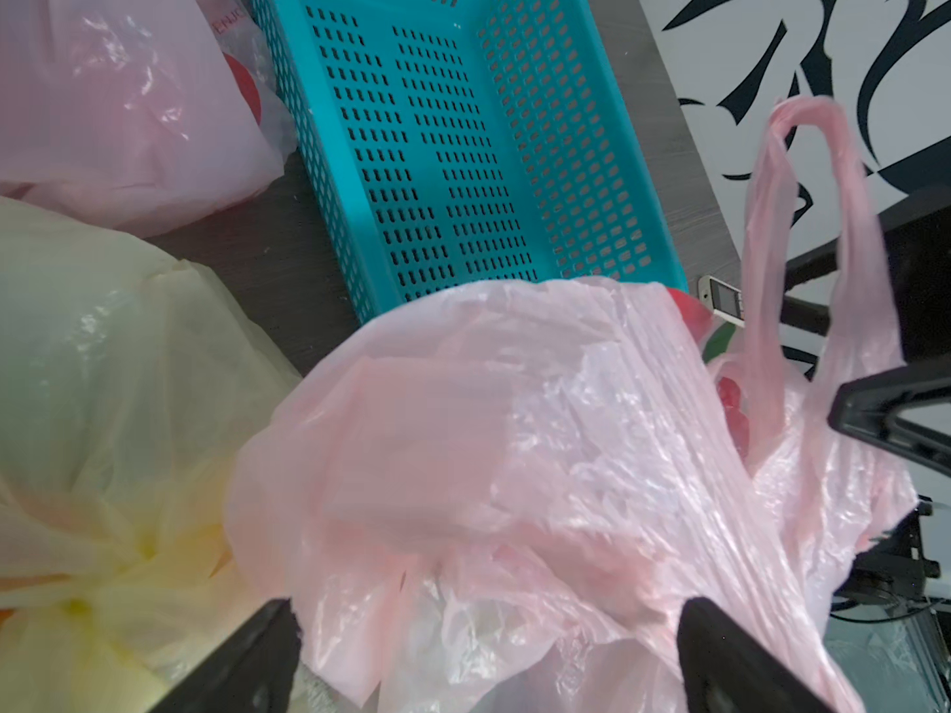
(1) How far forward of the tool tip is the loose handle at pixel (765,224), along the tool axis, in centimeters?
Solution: 11.8 centimeters from the fingertips.
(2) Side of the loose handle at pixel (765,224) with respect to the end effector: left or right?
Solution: Easy: right.
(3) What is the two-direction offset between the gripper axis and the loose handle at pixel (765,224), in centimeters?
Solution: It's 11.4 centimeters to the right and 6.1 centimeters up.
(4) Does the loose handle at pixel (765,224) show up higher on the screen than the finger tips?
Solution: Yes.
